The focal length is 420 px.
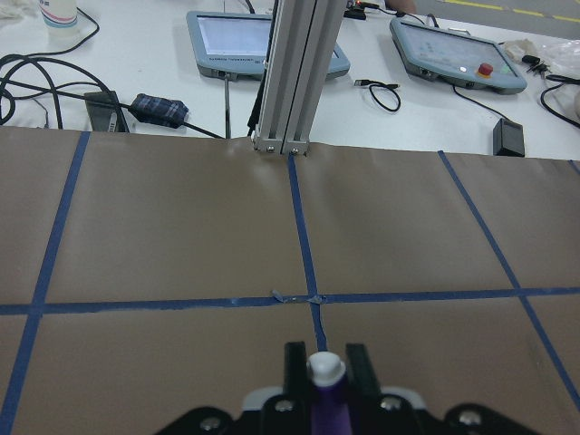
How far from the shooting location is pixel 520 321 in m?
0.450

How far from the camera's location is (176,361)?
352mm

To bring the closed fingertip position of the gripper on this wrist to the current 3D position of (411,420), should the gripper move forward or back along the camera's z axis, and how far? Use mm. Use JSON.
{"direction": "back", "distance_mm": 55}

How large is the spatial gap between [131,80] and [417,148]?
1.692 ft

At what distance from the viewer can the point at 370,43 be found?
999 millimetres

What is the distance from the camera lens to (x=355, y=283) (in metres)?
0.440

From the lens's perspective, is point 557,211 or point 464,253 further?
point 557,211

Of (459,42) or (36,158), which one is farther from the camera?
(459,42)

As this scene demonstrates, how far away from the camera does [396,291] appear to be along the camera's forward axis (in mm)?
443

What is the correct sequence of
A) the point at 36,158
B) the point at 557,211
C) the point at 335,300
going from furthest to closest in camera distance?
the point at 557,211, the point at 36,158, the point at 335,300

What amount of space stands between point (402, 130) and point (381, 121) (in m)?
0.044

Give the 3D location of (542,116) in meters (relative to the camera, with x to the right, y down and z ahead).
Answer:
(0.559, -0.230, 0.939)

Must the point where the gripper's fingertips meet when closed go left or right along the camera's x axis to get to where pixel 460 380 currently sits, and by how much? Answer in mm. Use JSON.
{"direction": "right", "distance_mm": 144}

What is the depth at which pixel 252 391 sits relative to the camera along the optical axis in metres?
0.348

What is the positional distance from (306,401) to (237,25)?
872 millimetres

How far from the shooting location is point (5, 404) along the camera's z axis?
0.307m

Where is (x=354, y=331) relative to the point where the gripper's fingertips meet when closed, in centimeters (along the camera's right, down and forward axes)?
(4.7, 5.0, 24.3)

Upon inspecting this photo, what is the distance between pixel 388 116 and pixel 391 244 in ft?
1.332

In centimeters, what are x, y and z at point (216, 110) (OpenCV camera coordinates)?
(-12.9, -18.5, 71.3)

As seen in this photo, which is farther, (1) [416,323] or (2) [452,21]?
(2) [452,21]

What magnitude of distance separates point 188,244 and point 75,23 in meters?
0.594

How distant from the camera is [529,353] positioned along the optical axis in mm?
425

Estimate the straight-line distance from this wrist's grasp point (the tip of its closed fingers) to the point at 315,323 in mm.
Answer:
244

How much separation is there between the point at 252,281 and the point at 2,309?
215 mm

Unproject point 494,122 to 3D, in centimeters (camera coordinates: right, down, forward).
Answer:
(42.2, -20.2, 87.9)

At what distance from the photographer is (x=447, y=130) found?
0.822 m

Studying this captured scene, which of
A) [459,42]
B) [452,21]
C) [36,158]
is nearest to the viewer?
[36,158]
